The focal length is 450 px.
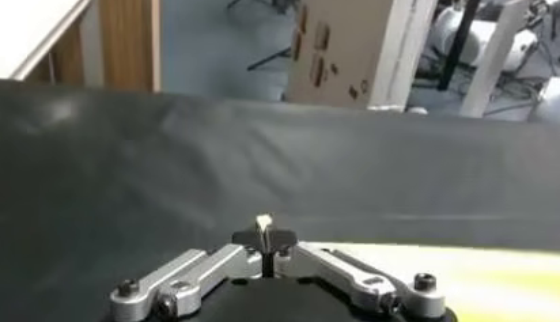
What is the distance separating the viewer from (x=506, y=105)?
251.2 cm

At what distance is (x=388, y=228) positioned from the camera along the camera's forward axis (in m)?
0.37

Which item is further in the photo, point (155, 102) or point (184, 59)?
point (184, 59)

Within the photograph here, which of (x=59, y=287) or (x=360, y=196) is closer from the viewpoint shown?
(x=59, y=287)

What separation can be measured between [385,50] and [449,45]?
1.88 metres

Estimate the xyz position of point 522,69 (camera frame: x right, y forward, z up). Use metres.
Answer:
(1.545, 2.932, 0.585)

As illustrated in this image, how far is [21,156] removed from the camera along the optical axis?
383 mm

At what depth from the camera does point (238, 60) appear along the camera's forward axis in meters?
2.68

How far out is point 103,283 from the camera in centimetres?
29.1

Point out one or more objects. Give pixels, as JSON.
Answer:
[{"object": "shirt", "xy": [551, 307]}]

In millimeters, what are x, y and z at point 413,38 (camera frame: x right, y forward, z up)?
(339, 1146, 312)

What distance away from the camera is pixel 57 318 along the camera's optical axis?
10.45 inches

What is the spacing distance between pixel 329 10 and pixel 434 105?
1156 millimetres

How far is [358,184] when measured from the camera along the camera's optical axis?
0.41 m

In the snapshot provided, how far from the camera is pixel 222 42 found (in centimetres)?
286.3

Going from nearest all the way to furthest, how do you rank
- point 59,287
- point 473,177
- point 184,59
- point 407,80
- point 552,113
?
point 59,287 < point 473,177 < point 407,80 < point 552,113 < point 184,59

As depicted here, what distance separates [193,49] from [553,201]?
2550 millimetres

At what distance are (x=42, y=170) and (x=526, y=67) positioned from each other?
10.539ft
